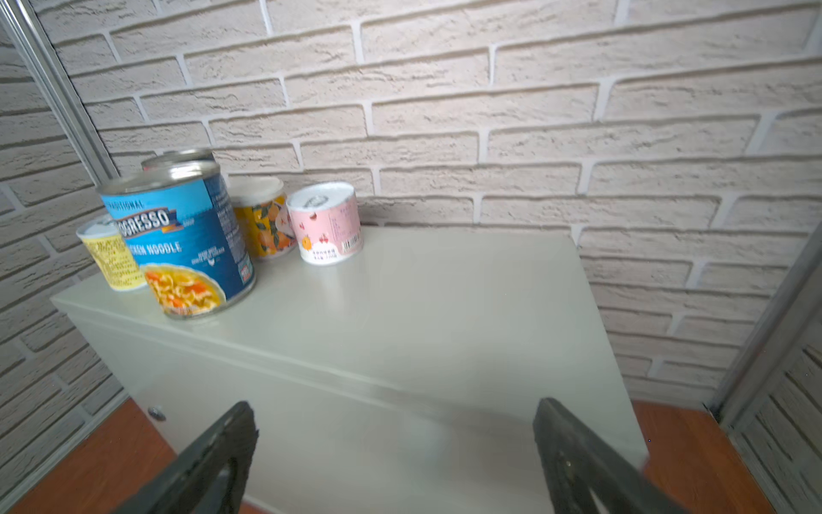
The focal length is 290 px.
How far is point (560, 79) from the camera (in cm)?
36.5
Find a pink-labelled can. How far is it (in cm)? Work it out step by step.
Location: (321, 206)
Endpoints: (294, 231), (358, 215)
Span in pixels = sqrt((358 - 294)^2 + (231 - 215)^2) = 66 px
True span: about 7.0 cm
Depth = focal length * true span / span in pixels = 290 * 7.0 / 66 = 30.8 cm
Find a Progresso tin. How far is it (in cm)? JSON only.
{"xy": [169, 206], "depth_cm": 21.7}
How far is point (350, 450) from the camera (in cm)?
24.5
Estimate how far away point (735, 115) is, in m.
0.34
